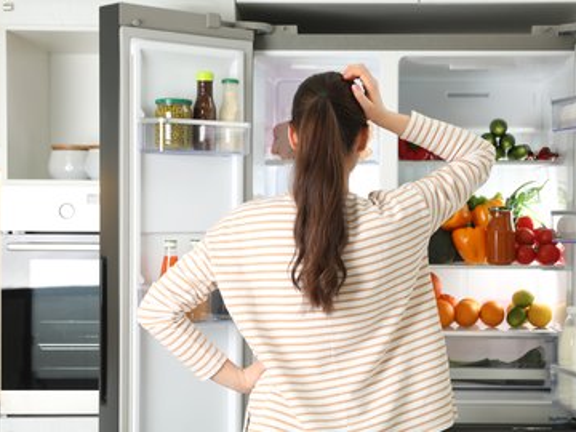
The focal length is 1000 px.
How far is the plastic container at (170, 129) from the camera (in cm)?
262.5
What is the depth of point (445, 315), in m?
2.971
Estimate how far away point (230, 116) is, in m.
2.719
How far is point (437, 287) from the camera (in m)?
3.034
